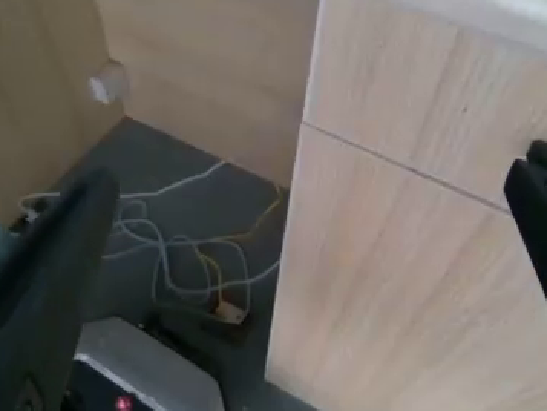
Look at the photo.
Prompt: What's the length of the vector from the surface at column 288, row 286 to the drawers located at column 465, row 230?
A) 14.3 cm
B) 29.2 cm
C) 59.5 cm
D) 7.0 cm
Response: B

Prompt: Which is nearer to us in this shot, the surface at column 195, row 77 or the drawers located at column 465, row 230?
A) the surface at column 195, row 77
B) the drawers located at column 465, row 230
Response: B

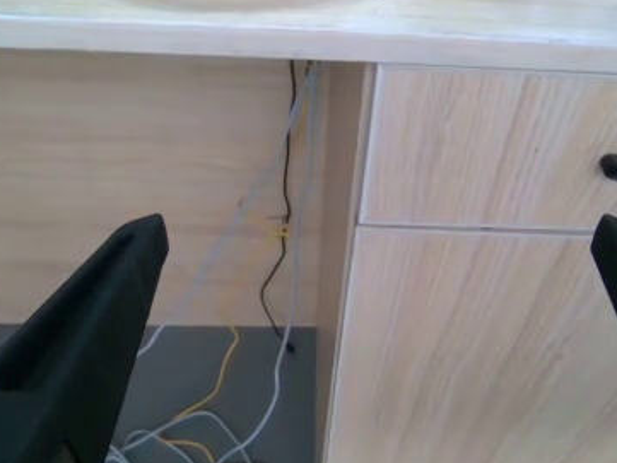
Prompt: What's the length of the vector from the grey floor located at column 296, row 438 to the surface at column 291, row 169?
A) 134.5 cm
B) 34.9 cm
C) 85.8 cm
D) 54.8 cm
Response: D

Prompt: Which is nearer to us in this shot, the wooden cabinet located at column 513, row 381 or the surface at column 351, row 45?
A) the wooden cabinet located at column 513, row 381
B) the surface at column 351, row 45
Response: B

